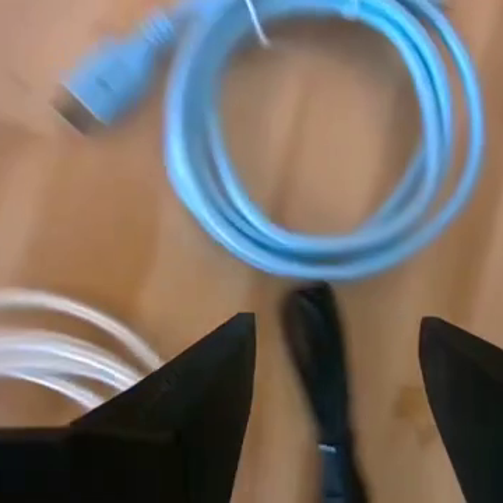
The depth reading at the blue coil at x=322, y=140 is twenty-one centimetres.
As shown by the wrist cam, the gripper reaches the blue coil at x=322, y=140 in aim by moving up.
